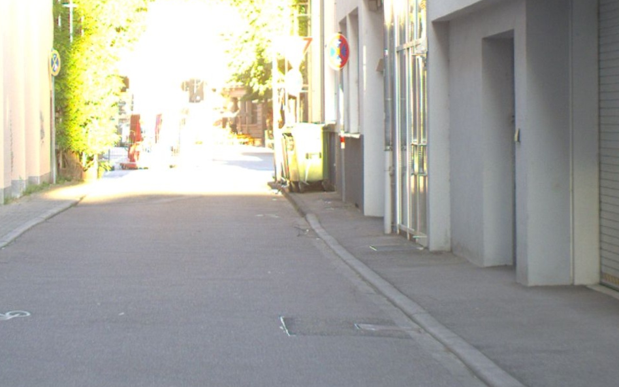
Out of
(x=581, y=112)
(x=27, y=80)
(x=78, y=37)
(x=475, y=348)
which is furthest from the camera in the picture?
(x=78, y=37)

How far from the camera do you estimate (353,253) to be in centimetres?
2630

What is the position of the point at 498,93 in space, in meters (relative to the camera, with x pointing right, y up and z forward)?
(1.95, 1.02, 23.19)

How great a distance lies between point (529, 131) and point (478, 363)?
818cm

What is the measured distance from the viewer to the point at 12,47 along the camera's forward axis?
38.5 m

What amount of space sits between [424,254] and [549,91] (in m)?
5.53

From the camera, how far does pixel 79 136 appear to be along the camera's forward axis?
5349 cm

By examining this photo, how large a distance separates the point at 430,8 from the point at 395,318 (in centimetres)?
1063

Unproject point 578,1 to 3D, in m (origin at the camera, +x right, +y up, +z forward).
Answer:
(2.38, 1.68, 19.86)

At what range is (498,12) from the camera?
23133 mm

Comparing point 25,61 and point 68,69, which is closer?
point 25,61

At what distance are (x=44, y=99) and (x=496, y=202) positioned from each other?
21.8 meters

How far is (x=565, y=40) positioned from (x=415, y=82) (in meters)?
9.27

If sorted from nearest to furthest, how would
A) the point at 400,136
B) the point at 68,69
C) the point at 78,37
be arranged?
the point at 400,136 → the point at 68,69 → the point at 78,37

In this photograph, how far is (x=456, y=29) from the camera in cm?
2537

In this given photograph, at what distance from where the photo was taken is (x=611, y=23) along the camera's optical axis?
1978 centimetres

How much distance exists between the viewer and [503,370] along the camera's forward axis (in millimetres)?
14003

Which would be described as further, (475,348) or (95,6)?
(95,6)

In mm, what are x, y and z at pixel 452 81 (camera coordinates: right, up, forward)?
(1618, 1266, 25438)

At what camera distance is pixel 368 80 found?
4118cm

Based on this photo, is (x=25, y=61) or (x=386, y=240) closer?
(x=386, y=240)

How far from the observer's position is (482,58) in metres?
24.4

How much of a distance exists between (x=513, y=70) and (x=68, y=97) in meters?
29.0
